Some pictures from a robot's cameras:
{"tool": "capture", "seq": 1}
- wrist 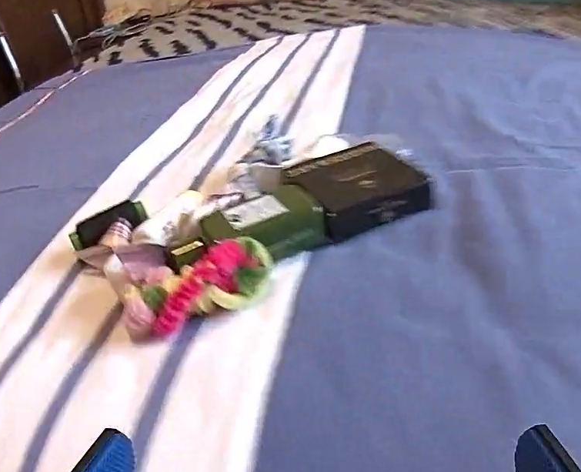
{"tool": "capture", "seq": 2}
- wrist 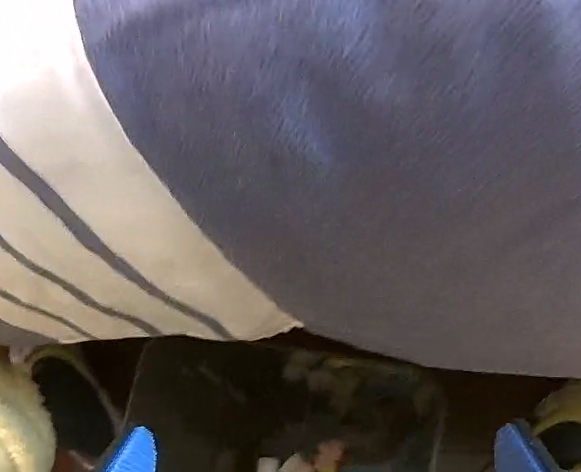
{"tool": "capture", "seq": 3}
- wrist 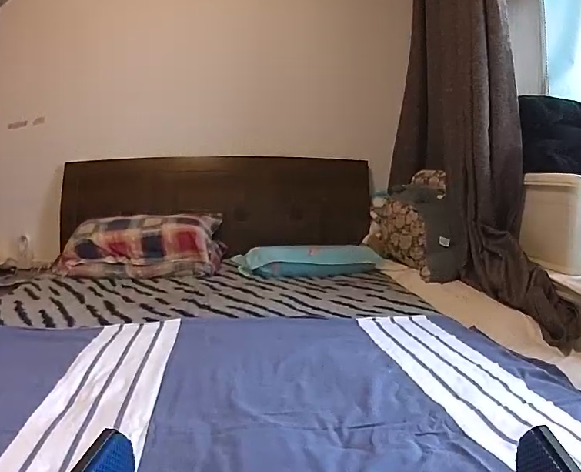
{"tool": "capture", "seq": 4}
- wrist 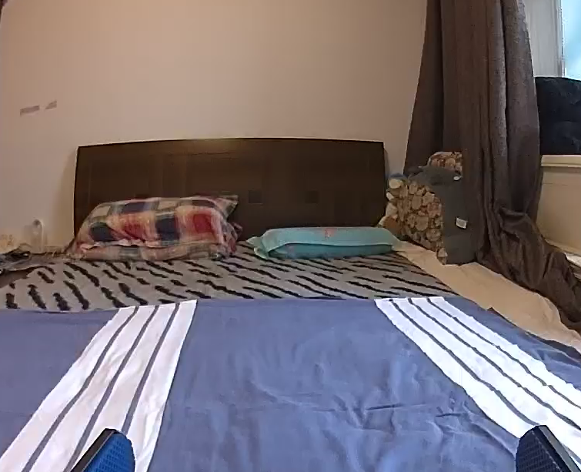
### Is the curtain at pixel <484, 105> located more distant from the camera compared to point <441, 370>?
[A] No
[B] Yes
B

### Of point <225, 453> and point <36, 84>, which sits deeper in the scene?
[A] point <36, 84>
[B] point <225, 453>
A

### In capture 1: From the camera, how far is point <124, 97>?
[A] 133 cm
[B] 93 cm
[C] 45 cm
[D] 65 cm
D

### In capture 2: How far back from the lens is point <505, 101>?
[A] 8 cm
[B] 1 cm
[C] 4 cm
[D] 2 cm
A

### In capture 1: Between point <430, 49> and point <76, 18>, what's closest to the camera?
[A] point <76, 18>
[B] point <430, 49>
B

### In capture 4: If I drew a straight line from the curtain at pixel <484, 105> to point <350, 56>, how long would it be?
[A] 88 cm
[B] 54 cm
A

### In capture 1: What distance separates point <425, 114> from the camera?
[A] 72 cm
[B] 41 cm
B

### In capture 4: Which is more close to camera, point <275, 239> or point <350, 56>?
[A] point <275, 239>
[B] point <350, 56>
A

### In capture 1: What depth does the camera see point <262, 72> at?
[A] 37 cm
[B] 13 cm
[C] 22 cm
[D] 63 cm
D

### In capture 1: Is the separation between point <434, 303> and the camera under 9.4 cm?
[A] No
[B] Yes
A

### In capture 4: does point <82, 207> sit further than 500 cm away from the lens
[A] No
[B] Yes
A

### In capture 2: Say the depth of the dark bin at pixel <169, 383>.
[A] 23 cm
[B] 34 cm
B

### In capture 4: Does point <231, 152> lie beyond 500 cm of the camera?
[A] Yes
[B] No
B

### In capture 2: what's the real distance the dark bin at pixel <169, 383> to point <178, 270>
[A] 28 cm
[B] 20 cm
B

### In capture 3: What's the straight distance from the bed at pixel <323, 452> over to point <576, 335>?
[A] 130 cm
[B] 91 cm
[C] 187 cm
B

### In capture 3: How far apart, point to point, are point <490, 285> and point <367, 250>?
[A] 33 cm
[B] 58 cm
B

